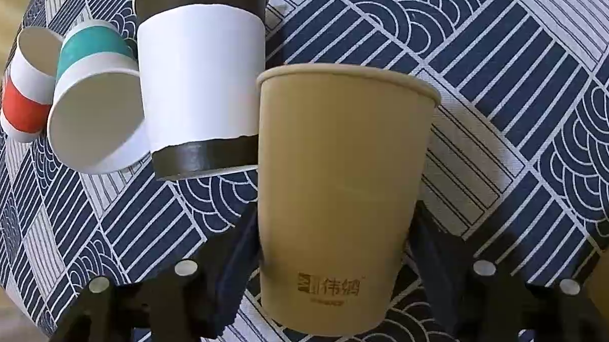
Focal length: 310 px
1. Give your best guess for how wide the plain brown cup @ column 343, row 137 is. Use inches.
Just about 2.0 in.
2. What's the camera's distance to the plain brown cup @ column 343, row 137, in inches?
3.3 in from the camera.
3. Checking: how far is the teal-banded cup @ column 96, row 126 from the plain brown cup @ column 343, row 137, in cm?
approx 14.4 cm
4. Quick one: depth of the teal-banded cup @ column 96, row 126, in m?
That's 0.136 m.
